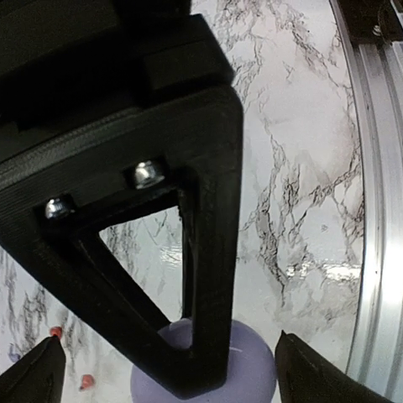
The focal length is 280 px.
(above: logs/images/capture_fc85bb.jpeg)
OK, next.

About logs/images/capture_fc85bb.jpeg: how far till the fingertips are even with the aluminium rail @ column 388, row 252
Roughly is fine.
The aluminium rail @ column 388, row 252 is 4 inches ahead.

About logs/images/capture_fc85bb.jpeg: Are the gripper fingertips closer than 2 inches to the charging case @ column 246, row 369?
Yes

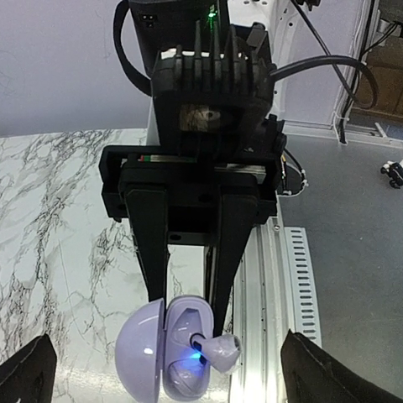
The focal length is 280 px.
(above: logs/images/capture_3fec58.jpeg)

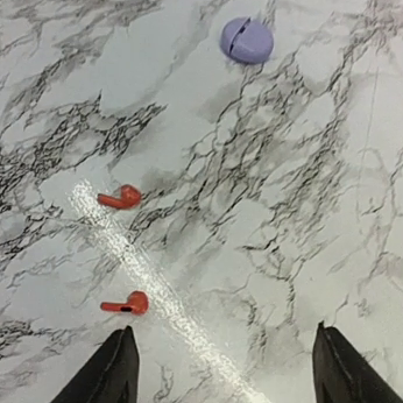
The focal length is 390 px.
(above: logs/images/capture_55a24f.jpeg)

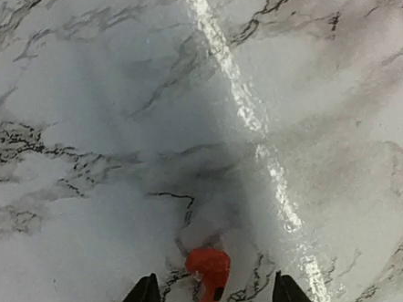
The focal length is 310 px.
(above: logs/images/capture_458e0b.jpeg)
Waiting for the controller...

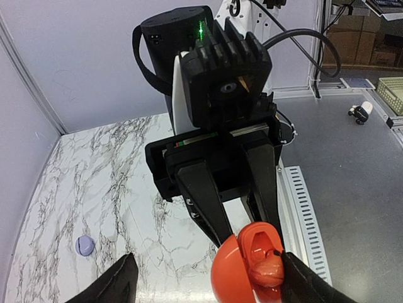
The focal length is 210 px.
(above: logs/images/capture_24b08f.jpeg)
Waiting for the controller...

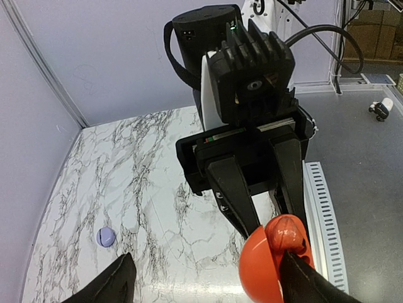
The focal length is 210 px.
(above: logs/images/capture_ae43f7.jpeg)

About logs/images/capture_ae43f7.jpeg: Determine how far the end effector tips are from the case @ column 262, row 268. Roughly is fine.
It measures 1 inch.

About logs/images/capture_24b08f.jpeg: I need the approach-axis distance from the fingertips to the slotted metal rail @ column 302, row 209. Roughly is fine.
10 inches or so.

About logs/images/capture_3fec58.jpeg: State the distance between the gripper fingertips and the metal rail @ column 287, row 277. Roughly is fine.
14 inches.

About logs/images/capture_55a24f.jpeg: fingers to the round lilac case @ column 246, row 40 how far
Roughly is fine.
Close to 12 inches.

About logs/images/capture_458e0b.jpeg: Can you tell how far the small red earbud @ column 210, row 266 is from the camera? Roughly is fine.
Its depth is about 4 inches.

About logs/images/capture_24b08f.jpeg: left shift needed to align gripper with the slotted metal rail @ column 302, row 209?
No

